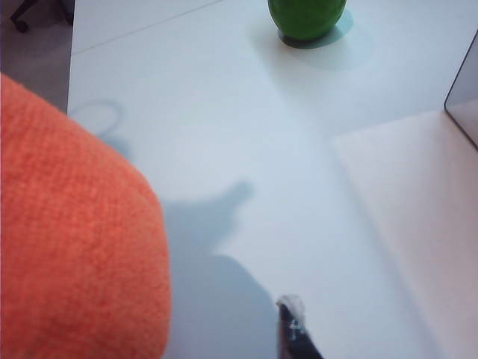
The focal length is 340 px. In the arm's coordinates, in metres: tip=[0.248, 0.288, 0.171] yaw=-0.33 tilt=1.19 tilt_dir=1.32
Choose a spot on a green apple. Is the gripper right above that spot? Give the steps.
Green apple: at (306, 16)
Where the gripper would land: below the picture
Gap right in the picture ≈ 0.047 m
Gap up in the picture ≈ 0.298 m
Picture right, in the arm's axes = (cos(yaw), sin(yaw)) = (cos(-0.33), sin(-0.33)) = (0.946, -0.324)
Picture up, in the arm's axes = (-sin(yaw), cos(yaw)) = (0.324, 0.946)
Move = gap right · picture right + gap up · picture up = 0.047 · (0.946, -0.324) + 0.298 · (0.324, 0.946) = (0.141, 0.267) m
New position = tip + move = (0.248, 0.288) + (0.141, 0.267) = (0.389, 0.555) m
Length of the move = √(0.141² + 0.267²) = 0.302 m
Lined up (within 0.02 m)? 0.302 ≥ 0.02, so no
